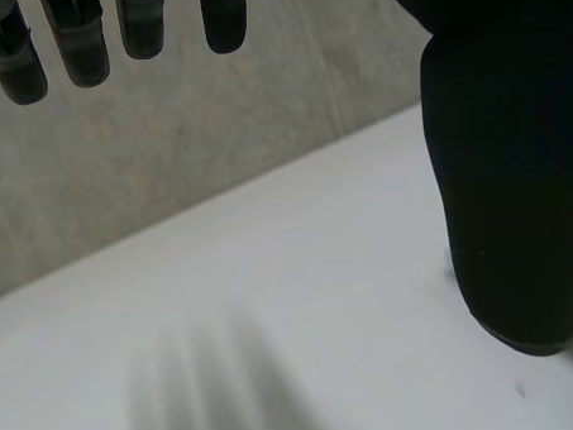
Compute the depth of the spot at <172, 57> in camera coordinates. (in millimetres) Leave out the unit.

633

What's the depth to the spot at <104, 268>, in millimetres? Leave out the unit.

586

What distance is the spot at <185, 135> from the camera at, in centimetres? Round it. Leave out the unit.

66

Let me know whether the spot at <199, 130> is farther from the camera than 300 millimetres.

yes

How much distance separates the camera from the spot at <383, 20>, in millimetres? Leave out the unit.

705

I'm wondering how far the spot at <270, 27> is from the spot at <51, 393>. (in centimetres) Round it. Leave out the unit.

51

